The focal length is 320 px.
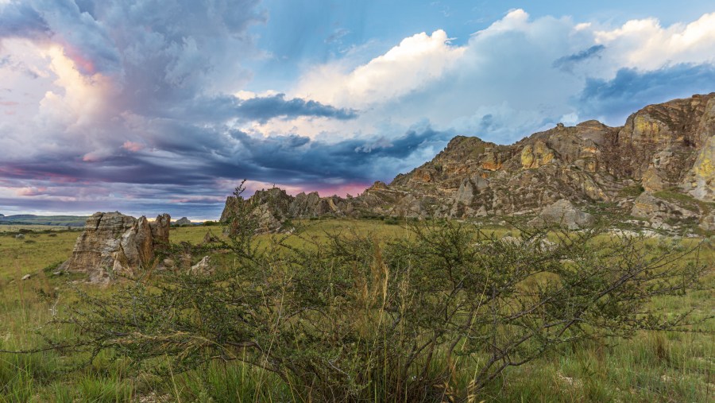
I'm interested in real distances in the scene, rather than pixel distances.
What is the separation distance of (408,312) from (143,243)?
20778 mm

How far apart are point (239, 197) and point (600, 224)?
4.12m

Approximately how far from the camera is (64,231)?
182 ft

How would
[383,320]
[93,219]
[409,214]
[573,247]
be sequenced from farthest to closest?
[93,219]
[409,214]
[573,247]
[383,320]

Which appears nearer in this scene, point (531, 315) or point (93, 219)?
point (531, 315)

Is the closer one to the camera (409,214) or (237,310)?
(237,310)

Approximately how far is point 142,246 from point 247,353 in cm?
1925

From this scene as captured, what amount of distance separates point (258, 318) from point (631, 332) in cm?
361

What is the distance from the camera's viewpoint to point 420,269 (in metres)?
3.42

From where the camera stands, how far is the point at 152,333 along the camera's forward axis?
2439 mm

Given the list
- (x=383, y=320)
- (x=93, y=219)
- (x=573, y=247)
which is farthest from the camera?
(x=93, y=219)

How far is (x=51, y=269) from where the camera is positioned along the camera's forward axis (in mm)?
19812

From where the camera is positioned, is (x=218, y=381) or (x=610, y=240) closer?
(x=218, y=381)

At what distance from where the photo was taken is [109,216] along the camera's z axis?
2123 centimetres

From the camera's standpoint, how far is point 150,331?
8.12 ft

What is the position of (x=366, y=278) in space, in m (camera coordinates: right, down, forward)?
(0.08, 0.70, 2.88)

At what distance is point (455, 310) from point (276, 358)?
63.0 inches

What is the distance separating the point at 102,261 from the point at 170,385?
63.8 feet

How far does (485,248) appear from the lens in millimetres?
3475

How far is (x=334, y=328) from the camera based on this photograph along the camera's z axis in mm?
2670

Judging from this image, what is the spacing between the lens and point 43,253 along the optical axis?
28.8 m

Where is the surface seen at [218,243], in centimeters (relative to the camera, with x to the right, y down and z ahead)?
(-135, 41, 310)

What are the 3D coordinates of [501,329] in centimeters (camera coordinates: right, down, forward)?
(252, 223, 554)
